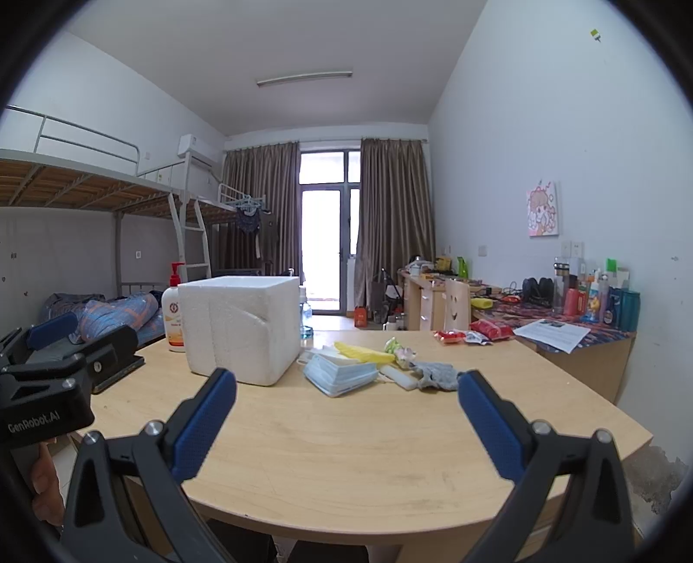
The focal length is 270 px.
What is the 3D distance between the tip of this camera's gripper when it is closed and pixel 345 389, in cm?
25.7

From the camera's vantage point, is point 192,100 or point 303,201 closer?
point 192,100

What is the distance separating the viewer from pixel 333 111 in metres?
3.122

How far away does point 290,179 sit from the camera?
3621mm

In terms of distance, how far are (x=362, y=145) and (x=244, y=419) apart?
156.35 inches

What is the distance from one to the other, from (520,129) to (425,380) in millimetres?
1695

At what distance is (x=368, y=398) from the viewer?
1.162ft

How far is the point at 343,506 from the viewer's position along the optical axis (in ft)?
0.551

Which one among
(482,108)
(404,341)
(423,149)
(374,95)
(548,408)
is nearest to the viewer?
(548,408)

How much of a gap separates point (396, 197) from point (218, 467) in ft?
12.376

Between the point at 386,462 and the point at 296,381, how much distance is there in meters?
0.216

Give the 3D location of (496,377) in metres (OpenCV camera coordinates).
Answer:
(0.256, 0.143, 0.390)

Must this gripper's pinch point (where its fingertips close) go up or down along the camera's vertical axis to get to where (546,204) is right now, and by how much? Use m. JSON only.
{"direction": "up", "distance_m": 0.526}

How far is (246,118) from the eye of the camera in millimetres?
3088

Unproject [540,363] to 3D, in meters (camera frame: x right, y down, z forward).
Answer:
(0.393, 0.139, 0.421)

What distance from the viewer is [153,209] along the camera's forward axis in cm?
199.7

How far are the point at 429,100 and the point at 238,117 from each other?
2.704 m

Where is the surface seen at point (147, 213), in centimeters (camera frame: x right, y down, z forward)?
(-210.4, -85.5, 210.4)

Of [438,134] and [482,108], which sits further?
[438,134]

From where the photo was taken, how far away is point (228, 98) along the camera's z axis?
97.58 inches

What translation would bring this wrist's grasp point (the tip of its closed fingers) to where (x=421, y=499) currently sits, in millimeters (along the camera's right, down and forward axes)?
(62, 138, 40)

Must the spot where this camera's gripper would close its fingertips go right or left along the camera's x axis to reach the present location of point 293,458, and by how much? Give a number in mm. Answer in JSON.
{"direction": "left", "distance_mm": 55}

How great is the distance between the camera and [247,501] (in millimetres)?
162

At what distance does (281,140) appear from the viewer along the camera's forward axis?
3.540 m

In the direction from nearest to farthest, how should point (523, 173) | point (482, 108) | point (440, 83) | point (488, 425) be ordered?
point (488, 425) → point (523, 173) → point (482, 108) → point (440, 83)

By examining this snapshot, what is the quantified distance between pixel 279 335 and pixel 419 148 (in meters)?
3.945

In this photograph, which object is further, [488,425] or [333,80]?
[333,80]
